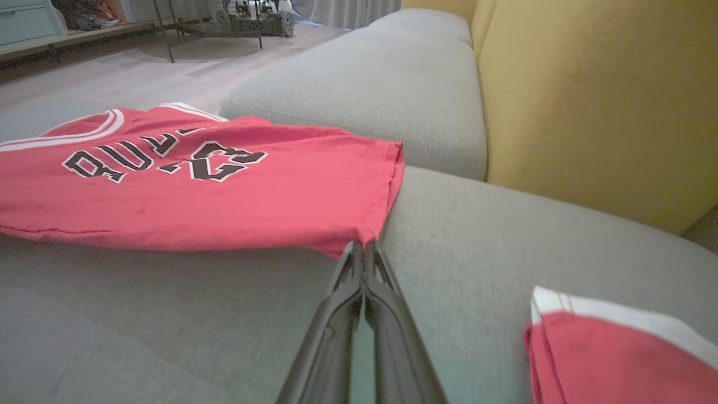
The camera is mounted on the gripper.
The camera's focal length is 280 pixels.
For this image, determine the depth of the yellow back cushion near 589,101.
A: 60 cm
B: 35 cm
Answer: B
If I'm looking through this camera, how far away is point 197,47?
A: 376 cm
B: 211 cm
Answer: B
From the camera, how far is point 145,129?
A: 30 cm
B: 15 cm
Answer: A
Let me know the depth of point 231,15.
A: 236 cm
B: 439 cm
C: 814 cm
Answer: A
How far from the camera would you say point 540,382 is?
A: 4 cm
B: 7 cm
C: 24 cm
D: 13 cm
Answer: D
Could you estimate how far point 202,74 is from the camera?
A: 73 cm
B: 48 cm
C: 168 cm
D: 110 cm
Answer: C
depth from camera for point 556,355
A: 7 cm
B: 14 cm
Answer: B
